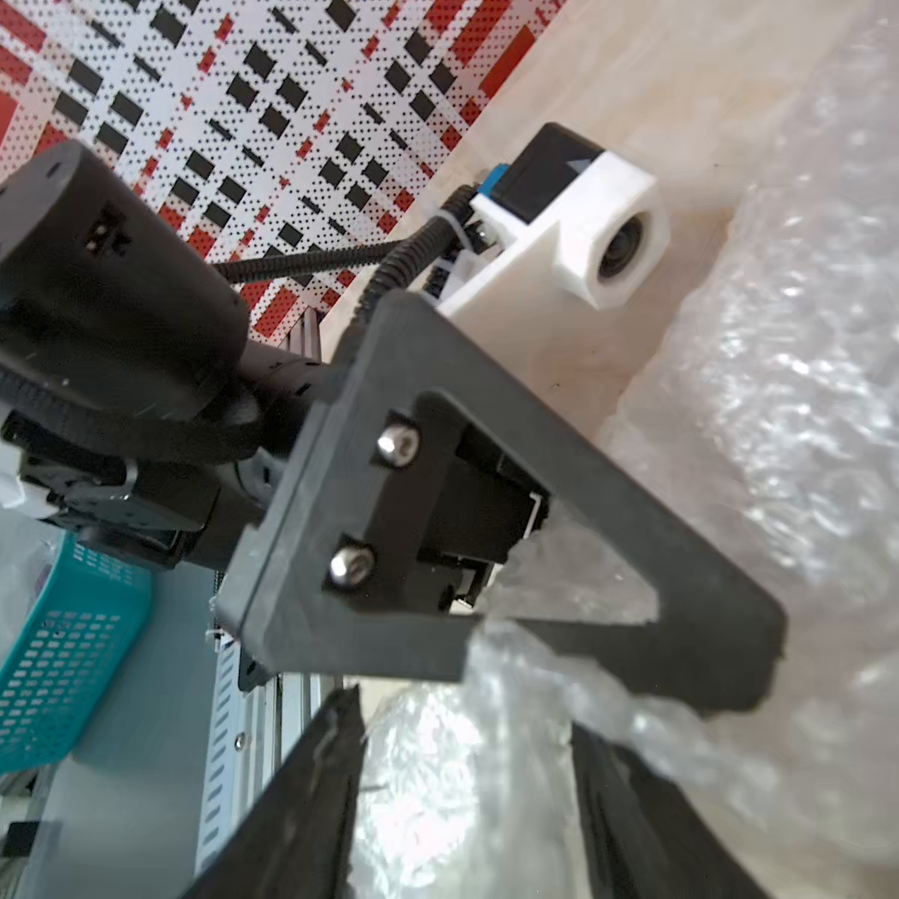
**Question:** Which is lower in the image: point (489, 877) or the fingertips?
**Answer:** point (489, 877)

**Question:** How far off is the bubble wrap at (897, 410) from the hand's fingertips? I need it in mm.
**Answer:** 90

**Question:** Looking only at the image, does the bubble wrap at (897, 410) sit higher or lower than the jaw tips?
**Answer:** higher

